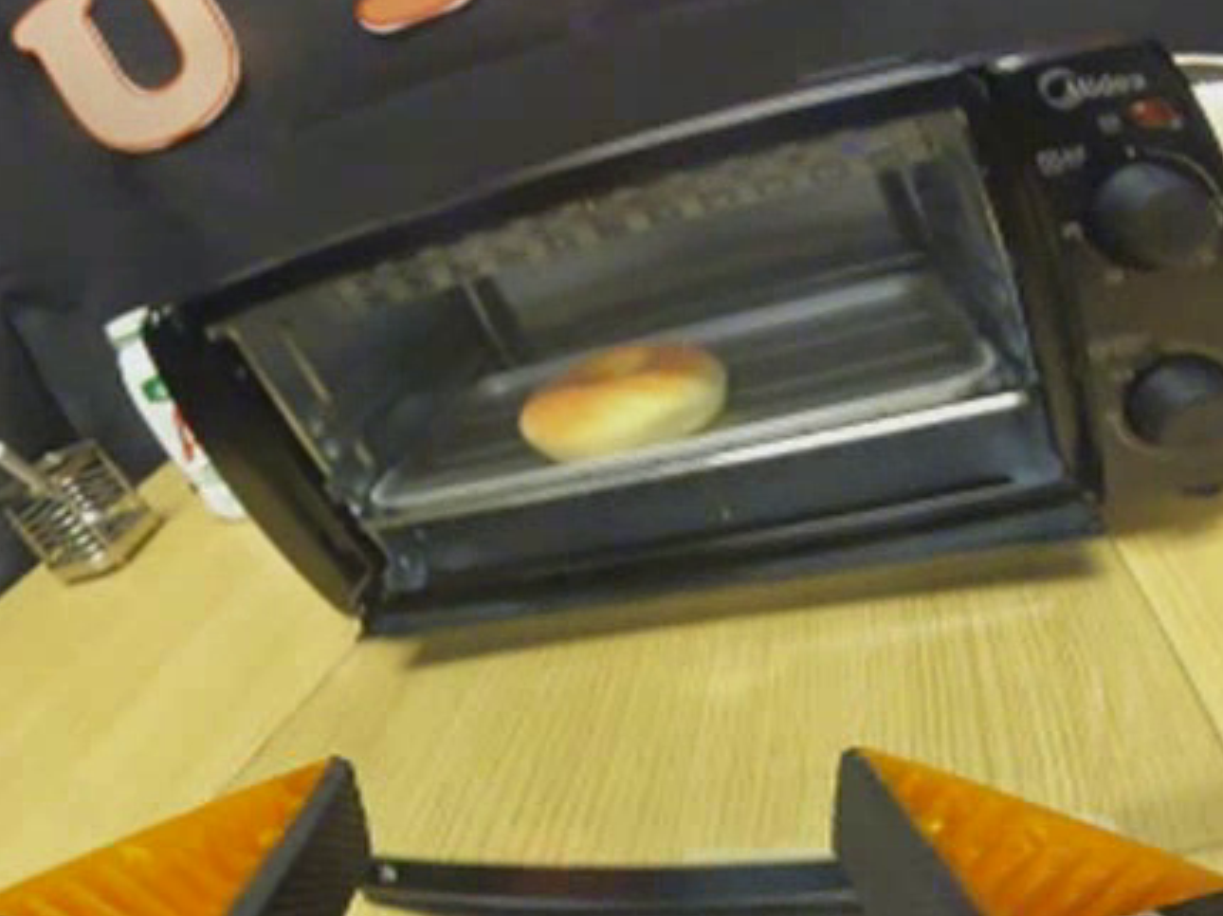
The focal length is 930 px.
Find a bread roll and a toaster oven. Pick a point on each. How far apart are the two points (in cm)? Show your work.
Bread roll: at (638, 396), depth ≈ 33.9 cm
Toaster oven: at (928, 391), depth ≈ 28.7 cm
Difference across the image ≈ 9.2 cm
Depth difference = 33.9 − 28.7 = 5.2 cm
Straight-line distance = √(difference across the image² + depth difference²) = √(9.2² + 5.2²) = 10.6 cm
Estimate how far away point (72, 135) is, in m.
0.942
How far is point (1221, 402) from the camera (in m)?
0.234
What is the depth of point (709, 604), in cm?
34.9
